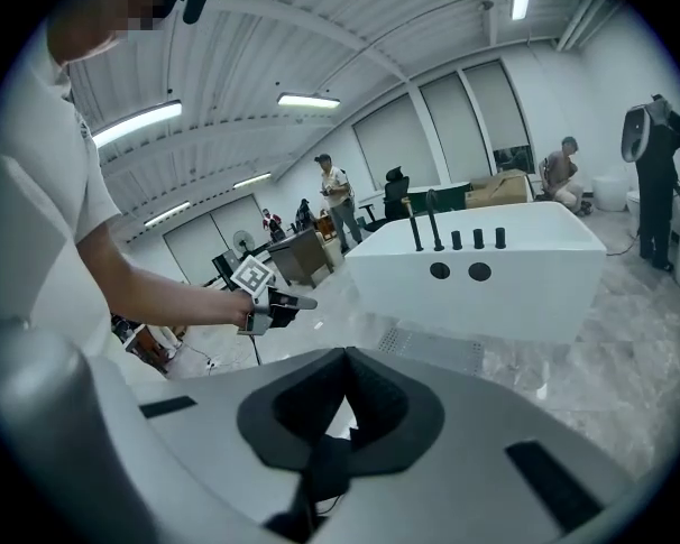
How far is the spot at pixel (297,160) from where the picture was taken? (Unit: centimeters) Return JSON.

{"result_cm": 475.4}

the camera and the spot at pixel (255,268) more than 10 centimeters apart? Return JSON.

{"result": true}

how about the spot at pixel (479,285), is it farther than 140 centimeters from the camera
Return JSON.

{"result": false}

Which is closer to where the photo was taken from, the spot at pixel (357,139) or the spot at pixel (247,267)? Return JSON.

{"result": "spot at pixel (247,267)"}

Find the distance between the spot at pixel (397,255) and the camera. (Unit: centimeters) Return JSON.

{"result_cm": 93.3}

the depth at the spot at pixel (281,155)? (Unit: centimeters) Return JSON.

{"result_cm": 423.9}

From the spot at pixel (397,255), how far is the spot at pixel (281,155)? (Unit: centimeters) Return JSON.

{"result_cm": 510.3}

